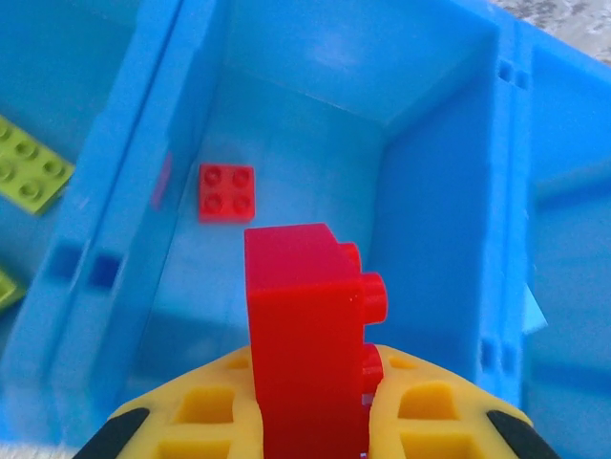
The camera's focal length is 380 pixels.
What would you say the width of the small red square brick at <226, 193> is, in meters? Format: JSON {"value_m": 0.033}
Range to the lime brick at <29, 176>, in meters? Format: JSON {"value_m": 0.194}
